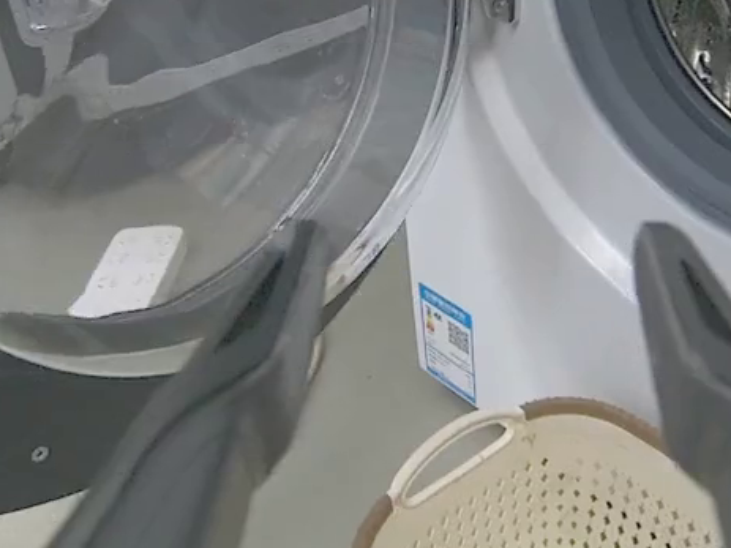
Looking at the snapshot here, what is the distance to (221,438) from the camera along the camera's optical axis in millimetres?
83

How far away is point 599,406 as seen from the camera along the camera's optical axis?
550mm

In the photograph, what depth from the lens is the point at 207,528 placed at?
0.076 metres

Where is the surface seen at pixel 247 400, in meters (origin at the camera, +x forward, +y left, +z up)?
(0.087, 0.013, -0.013)

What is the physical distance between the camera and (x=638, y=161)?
476 millimetres

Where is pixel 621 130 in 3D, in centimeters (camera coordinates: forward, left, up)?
(47.5, -16.3, 9.2)

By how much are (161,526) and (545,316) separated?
1.768 feet

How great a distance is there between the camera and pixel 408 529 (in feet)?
1.753

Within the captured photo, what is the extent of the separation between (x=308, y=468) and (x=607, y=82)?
45.6 centimetres

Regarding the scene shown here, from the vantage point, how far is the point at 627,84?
1.506 feet

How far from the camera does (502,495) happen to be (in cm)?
58.4

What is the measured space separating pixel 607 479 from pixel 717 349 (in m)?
0.533

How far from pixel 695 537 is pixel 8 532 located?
1.905 ft

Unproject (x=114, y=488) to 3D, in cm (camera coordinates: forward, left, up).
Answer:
(7.7, 2.3, -2.0)

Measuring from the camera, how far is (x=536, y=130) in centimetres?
53.0

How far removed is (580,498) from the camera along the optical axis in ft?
1.963
